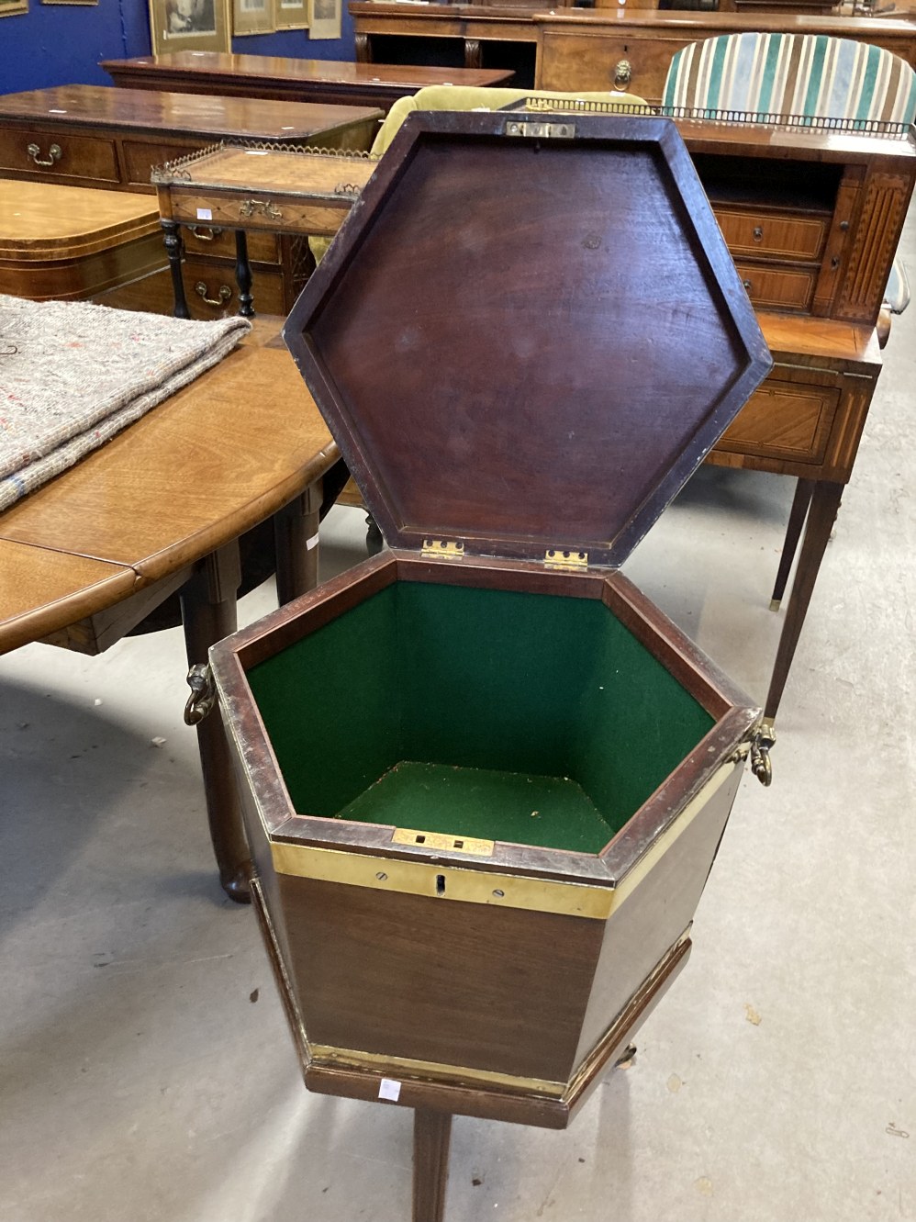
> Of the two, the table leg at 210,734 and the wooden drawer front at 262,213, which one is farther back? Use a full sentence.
Out of the table leg at 210,734 and the wooden drawer front at 262,213, the one further from the camera is the wooden drawer front.
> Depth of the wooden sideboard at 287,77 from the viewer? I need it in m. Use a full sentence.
In camera coordinates, the wooden sideboard at 287,77 has a depth of 3.69 metres.
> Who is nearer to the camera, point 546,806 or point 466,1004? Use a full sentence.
Of the two, point 546,806 and point 466,1004, the one nearest the camera is point 466,1004.
